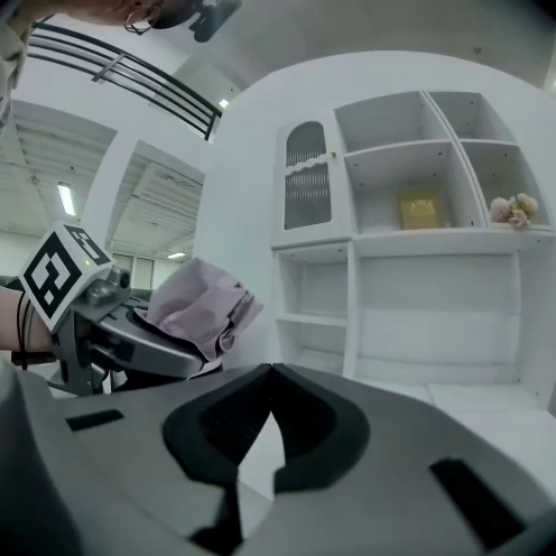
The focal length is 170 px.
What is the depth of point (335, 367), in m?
0.66
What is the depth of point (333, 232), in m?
0.48
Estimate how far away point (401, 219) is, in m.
0.51
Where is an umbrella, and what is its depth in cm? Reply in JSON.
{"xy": [201, 308], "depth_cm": 13.5}
